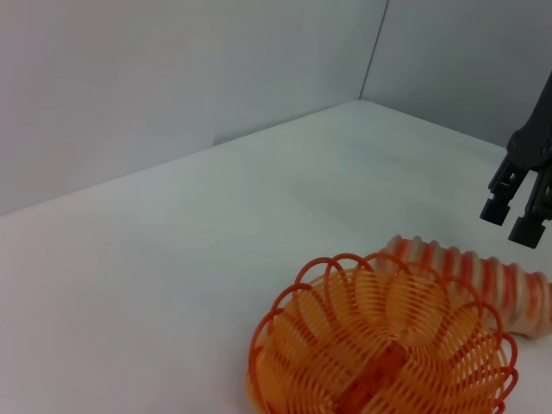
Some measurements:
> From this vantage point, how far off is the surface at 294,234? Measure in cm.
roughly 46.7 cm
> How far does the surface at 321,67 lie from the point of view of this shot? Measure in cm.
roughly 72.6 cm
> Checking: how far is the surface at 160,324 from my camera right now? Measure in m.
roughly 0.340 m
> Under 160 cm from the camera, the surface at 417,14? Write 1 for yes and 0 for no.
1
